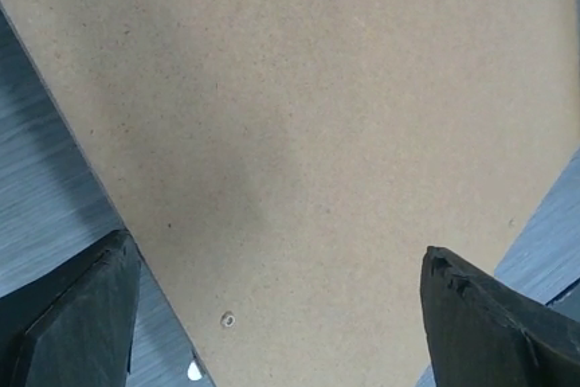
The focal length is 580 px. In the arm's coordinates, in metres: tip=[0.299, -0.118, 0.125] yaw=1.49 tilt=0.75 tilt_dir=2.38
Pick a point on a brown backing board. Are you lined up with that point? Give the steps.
Brown backing board: pixel (290, 18)
Where the gripper would land if it went straight down: (173, 167)
Gap right in the picture ≈ 0.056 m
Gap up in the picture ≈ 0.054 m
Picture right, in the arm's axes = (cos(yaw), sin(yaw)) = (cos(1.49), sin(1.49)) = (0.081, 0.997)
Picture up, in the arm's axes = (-sin(yaw), cos(yaw)) = (-0.997, 0.081)
Move = gap right × picture right + gap up × picture up = 0.056 × (0.081, 0.997) + 0.054 × (-0.997, 0.081) = (-0.049, 0.060) m
Goal = tip + move = (0.299, -0.118) + (-0.049, 0.060) = (0.250, -0.058) m
Distance to move = √((-0.049)² + 0.060²) = 0.077 m
Lined up (within 0.02 m)? 0.077 ≥ 0.02, so no
